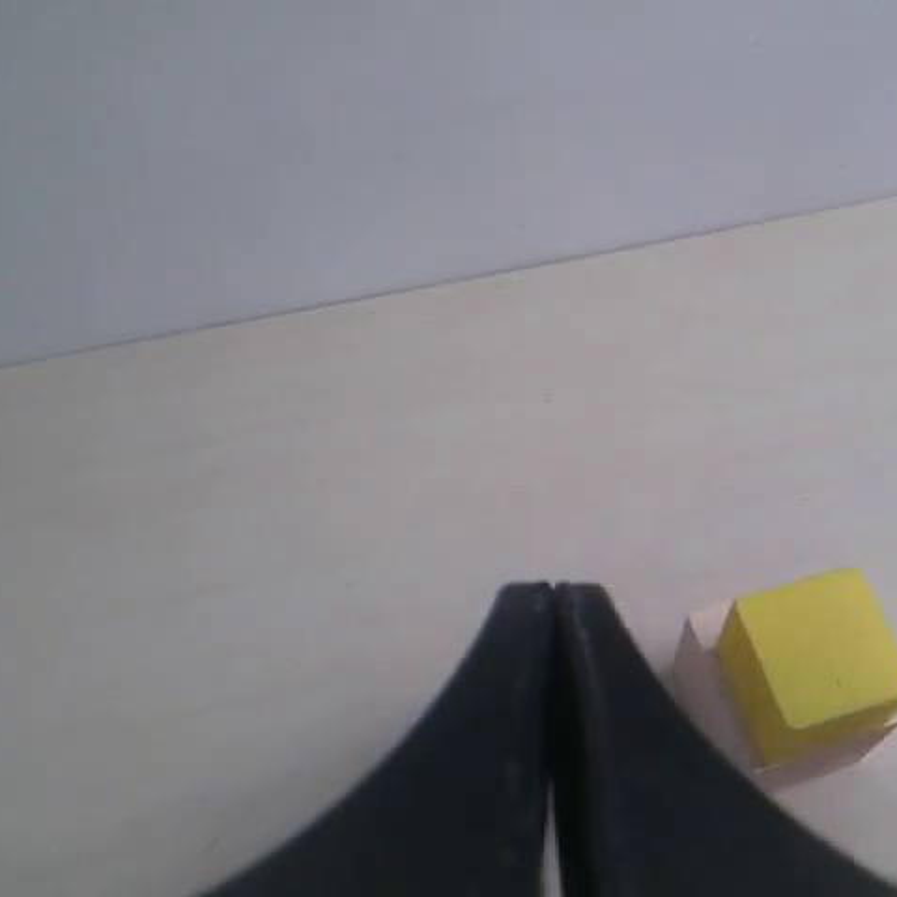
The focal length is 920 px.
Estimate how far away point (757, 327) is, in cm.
67.3
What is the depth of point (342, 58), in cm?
53.3
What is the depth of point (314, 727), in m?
0.519
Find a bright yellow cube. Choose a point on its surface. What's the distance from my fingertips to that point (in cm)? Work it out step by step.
Where the fingertips would meet: at (564, 652), depth ~ 12.0 cm
Bright yellow cube: at (813, 662), depth ~ 39.4 cm
Forward = object depth - fingertip depth = 39.4 - 12.0 = 27.4 cm
Right of the fingertips ~ 11.0 cm
Down from the fingertips ~ 7.7 cm
Distance = sqrt(forward**2 + right**2 + down**2) = sqrt(27.4**2 + 11.0**2 + 7.7**2) = 30.5 cm
